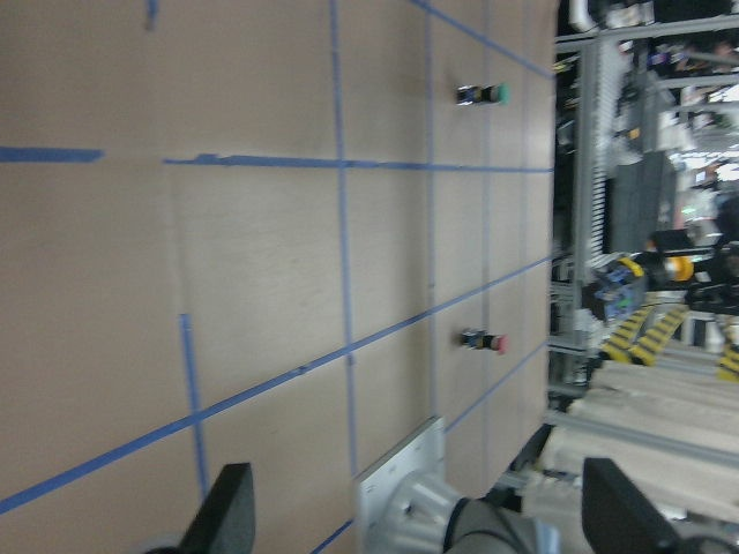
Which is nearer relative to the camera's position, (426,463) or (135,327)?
(135,327)

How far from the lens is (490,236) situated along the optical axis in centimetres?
110.2

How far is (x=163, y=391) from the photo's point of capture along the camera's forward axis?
1.556ft

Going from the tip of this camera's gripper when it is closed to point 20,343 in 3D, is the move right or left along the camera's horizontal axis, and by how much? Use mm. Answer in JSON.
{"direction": "left", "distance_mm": 257}

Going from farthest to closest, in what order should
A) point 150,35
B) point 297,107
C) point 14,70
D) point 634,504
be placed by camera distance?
point 297,107 > point 150,35 > point 14,70 > point 634,504

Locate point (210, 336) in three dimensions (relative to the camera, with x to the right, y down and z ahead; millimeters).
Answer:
(-155, 55, 512)

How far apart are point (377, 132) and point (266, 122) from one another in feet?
0.683

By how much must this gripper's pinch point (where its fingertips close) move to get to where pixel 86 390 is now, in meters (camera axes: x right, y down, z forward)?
(-0.234, 0.029, 0.254)

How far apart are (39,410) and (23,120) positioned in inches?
8.02

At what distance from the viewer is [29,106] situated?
0.360m

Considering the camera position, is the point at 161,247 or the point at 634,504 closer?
the point at 634,504

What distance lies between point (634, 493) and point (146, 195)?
420 mm

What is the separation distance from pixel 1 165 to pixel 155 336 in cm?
17.6

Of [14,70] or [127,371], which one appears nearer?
[14,70]

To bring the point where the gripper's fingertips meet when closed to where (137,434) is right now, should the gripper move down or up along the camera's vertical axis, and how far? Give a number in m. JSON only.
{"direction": "down", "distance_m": 0.075}

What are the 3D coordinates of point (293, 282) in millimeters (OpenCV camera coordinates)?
(-89, 3, 604)

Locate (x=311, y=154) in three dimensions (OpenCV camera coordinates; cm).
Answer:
(-7.0, -14.2, 60.7)

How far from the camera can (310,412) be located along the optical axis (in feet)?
2.152

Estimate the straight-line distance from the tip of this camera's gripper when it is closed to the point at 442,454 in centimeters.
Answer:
87.6

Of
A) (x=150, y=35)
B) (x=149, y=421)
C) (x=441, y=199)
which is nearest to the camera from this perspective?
(x=150, y=35)

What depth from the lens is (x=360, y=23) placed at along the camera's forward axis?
2.178 feet

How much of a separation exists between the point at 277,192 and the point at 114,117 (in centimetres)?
18.7

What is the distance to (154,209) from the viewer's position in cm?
44.8

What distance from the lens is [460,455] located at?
1.071 m

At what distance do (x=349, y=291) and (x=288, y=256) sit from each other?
0.424ft

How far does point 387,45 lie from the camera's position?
0.718 m

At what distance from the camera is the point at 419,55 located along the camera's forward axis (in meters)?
0.792
